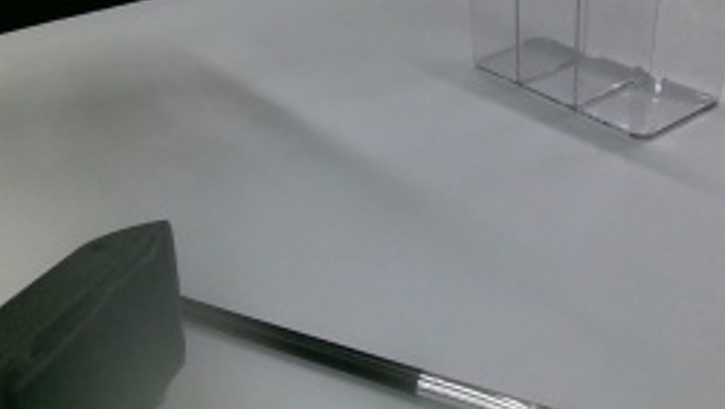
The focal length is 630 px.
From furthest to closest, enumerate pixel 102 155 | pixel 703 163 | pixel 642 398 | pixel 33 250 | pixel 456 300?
1. pixel 102 155
2. pixel 33 250
3. pixel 703 163
4. pixel 456 300
5. pixel 642 398

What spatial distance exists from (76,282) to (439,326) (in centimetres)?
14.9

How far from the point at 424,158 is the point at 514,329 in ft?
0.38

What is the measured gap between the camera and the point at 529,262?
0.22 metres

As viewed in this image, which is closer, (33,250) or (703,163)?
(703,163)

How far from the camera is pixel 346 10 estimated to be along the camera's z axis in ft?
1.59

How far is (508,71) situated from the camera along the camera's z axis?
0.34 m

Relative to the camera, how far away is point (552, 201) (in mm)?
248

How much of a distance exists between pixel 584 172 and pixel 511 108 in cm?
6.9

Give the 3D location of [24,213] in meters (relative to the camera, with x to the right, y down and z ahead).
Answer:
(-0.155, 0.004, 0.304)

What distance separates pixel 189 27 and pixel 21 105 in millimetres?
139

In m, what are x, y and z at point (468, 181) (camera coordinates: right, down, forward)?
(0.046, -0.010, 0.269)

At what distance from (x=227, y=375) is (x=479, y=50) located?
0.23 meters

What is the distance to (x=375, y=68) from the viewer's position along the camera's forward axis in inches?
15.22

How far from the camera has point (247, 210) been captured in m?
0.28

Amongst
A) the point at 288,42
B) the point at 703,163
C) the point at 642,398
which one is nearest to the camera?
the point at 642,398

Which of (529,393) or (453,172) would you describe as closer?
(529,393)

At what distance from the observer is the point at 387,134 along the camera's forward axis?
1.029 ft

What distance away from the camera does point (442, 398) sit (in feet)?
0.59

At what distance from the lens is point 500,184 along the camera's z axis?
0.26m

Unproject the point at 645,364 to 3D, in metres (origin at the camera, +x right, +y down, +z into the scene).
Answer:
(0.082, 0.046, 0.176)

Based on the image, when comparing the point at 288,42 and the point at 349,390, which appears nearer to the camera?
the point at 349,390

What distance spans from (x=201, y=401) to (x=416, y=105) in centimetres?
19.6
